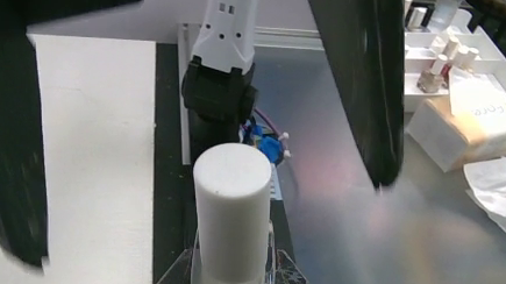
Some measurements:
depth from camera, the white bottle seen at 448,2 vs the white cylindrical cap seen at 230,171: farther
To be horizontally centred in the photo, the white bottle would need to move left.
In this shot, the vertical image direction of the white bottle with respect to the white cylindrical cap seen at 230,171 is up.
